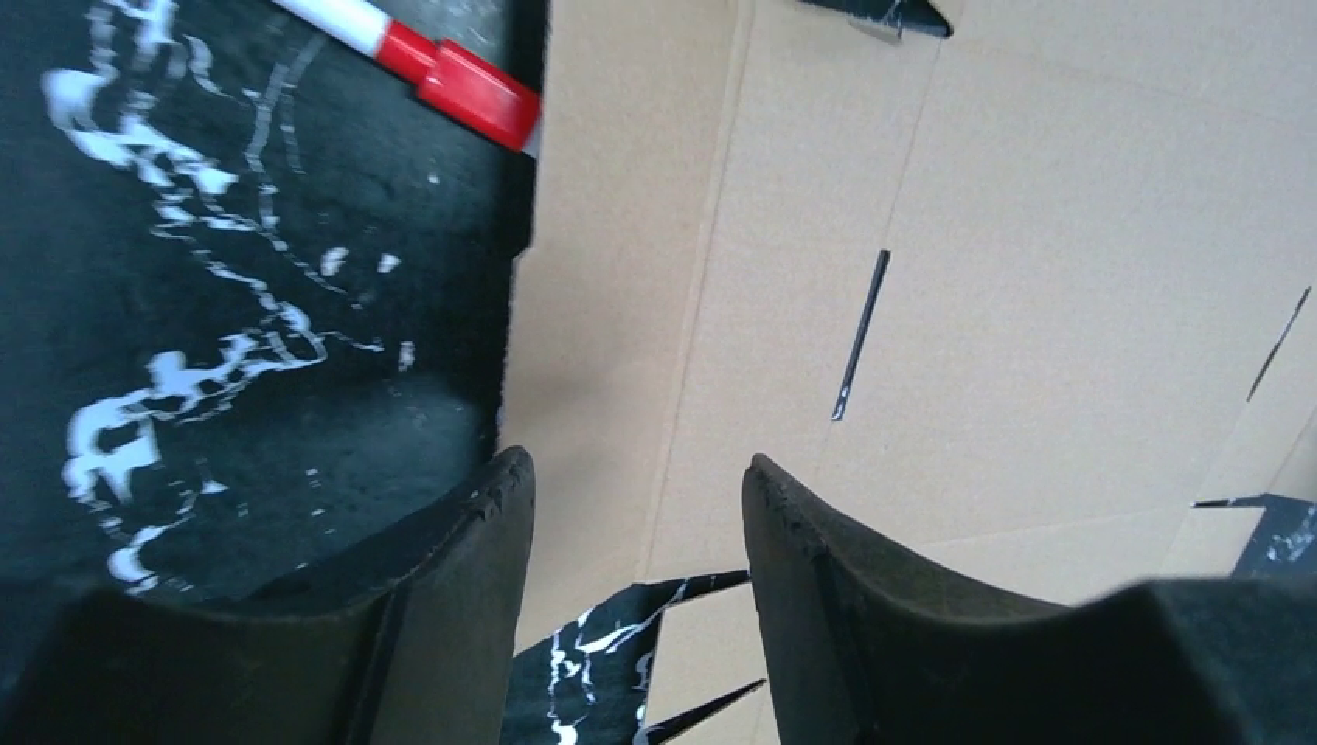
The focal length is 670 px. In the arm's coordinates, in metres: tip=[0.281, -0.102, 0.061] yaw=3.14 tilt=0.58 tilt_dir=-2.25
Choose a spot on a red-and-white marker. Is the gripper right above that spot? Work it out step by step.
Red-and-white marker: pixel (468, 89)
Spot straight below the gripper: (578, 381)
Error right in the picture ≈ -0.024 m
Error up in the picture ≈ 0.075 m
Picture right, in the arm's axes = (cos(yaw), sin(yaw)) = (cos(3.14), sin(3.14)) = (-1.000, 0.002)
Picture up, in the arm's axes = (-sin(yaw), cos(yaw)) = (-0.002, -1.000)
Move = error right · picture right + error up · picture up = -0.024 · (-1.000, 0.002) + 0.075 · (-0.002, -1.000) = (0.024, -0.075) m
New position = tip + move = (0.281, -0.102) + (0.024, -0.075) = (0.305, -0.177) m
Distance to move = √(0.024² + (-0.075)²) = 0.079 m
Lined up (within 0.02 m)? 0.079 ≥ 0.02, so no
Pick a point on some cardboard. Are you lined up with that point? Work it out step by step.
Cardboard: pixel (1067, 154)
Spot straight below the gripper: (578, 381)
Error right in the picture ≈ 0.170 m
Error up in the picture ≈ 0.053 m
Picture right, in the arm's axes = (cos(yaw), sin(yaw)) = (cos(3.14), sin(3.14)) = (-1.000, 0.002)
Picture up, in the arm's axes = (-sin(yaw), cos(yaw)) = (-0.002, -1.000)
Move = error right · picture right + error up · picture up = 0.170 · (-1.000, 0.002) + 0.053 · (-0.002, -1.000) = (-0.170, -0.053) m
New position = tip + move = (0.281, -0.102) + (-0.170, -0.053) = (0.111, -0.155) m
Distance to move = √((-0.170)² + (-0.053)²) = 0.178 m
Lined up (within 0.02 m)? 0.178 ≥ 0.02, so no
